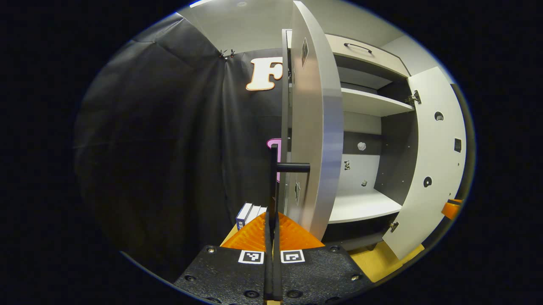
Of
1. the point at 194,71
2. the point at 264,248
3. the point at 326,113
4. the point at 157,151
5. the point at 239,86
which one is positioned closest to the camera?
the point at 264,248

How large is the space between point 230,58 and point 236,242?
104.0 cm

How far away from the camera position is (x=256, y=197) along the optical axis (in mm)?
746

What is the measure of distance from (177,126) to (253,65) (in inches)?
23.87

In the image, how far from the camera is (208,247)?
61 millimetres

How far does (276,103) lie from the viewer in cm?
68.5

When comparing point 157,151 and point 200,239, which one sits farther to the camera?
point 200,239

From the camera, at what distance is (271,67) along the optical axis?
66.6cm

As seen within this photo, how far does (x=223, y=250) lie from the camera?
0.200 feet

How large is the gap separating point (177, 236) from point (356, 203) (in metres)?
0.767

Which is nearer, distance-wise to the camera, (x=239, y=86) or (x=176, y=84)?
(x=176, y=84)

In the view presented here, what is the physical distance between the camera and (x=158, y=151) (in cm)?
38.5

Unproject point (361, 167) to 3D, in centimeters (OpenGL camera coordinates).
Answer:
(40.6, -6.8, -51.1)

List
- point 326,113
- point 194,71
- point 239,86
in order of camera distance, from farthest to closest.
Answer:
1. point 239,86
2. point 194,71
3. point 326,113

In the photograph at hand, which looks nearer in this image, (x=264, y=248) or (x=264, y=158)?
(x=264, y=248)

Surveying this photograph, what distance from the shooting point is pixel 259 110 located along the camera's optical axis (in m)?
0.696

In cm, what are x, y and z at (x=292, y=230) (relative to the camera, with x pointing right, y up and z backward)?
(1.8, -7.4, -9.8)

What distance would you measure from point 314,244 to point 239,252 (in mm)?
54

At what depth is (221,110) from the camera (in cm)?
71.3

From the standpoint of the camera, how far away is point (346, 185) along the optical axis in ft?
1.734

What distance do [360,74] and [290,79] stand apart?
33.8cm

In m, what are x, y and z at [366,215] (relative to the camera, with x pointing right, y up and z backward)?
(0.301, -0.221, -0.310)

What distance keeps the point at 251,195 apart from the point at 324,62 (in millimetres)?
771
